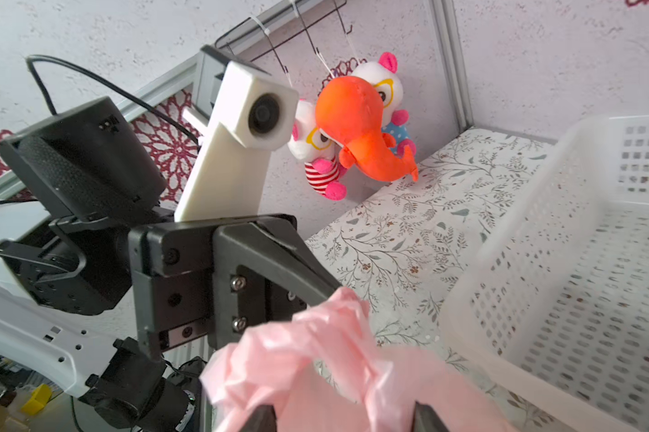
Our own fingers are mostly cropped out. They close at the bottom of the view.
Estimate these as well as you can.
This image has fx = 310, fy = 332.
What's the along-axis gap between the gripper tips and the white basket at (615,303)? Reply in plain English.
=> Roughly 0.199 meters.
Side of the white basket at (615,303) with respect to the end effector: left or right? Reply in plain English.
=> Looks like right.
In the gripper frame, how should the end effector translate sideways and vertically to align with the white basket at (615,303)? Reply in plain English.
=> Shift 0.280 meters right and 0.100 meters down.
